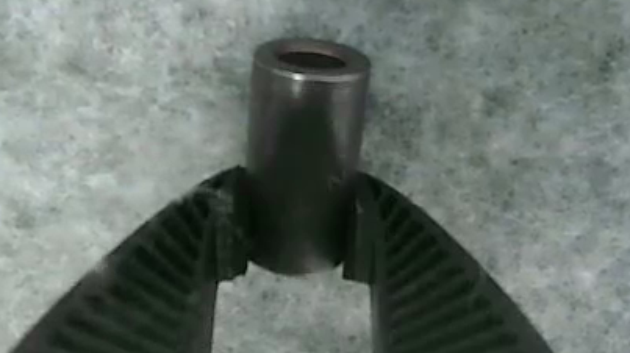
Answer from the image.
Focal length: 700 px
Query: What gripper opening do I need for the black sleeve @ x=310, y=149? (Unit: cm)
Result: 1.8 centimetres
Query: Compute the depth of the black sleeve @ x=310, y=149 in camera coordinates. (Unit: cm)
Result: 10.8 centimetres
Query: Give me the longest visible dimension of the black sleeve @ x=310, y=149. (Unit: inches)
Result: 1.5 inches
